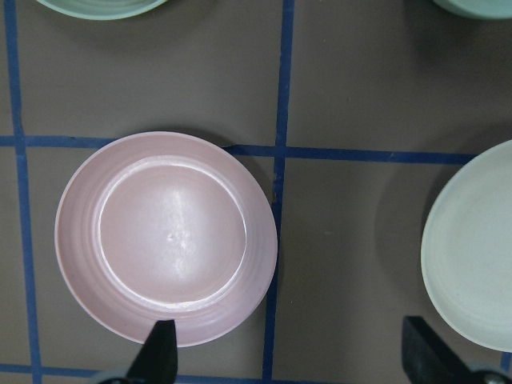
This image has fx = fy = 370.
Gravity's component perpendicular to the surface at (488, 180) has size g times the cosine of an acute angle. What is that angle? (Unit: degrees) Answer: Around 20°.
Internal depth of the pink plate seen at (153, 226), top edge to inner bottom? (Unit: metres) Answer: Around 0.020 m.
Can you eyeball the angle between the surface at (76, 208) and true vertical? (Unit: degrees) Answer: Around 63°.
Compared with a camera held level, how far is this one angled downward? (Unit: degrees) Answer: Around 79°.
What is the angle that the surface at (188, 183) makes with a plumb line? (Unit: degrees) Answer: Around 86°.
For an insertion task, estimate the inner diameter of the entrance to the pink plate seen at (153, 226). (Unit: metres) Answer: Around 0.194 m.
